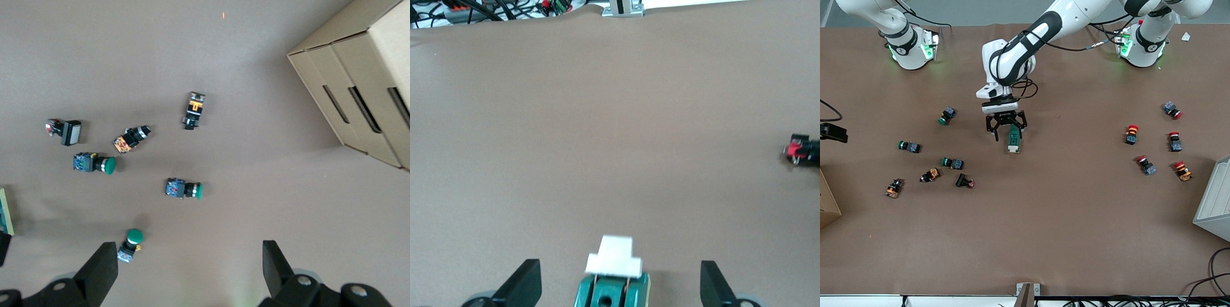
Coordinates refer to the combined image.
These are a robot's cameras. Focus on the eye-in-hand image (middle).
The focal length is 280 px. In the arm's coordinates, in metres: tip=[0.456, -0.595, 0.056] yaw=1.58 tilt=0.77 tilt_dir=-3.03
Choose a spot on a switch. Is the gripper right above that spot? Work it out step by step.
Switch: at (608, 300)
Going straight down, the gripper lands at: (625, 285)
Offset right in the image: about -0.011 m
Offset up in the image: about -0.008 m
Image right, in the arm's axes = (cos(yaw), sin(yaw)) = (cos(1.58), sin(1.58)) = (-0.009, 1.000)
Image up, in the arm's axes = (-sin(yaw), cos(yaw)) = (-1.000, -0.009)
Move = offset right * image right + offset up * image up = -0.011 * (-0.009, 1.000) + (-0.008) * (-1.000, -0.009) = (0.008, -0.011) m
New position = tip + move = (0.456, -0.595) + (0.008, -0.011) = (0.464, -0.606) m
Distance to move = sqrt(0.008^2 + (-0.011)^2) = 0.014 m
Lined up (within 0.02 m)? 0.014 < 0.02, so yes
